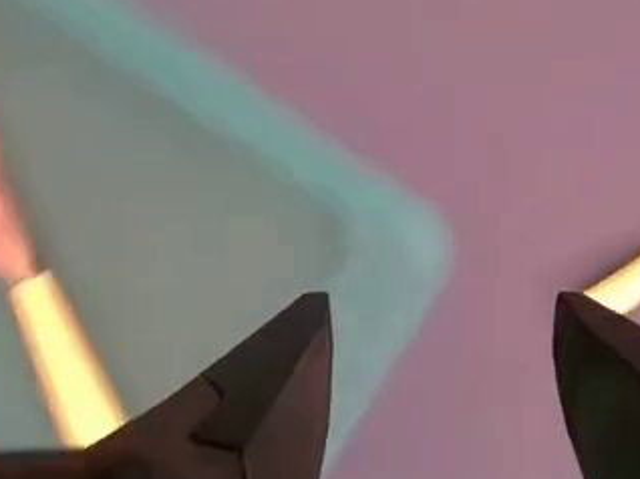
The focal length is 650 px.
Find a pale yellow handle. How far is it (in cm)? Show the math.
Location: (83, 405)
Edges: (37, 371), (88, 347)
Span in the image = sqrt((88 - 37)**2 + (371 - 347)**2) = 56 px
True span ~ 2.0 cm
Distance = focal length * true span / span in the image = 650 * 2.0 / 56 = 23.2 cm
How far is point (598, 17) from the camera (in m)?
0.320
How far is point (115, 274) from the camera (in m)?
0.249
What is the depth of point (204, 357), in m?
0.265
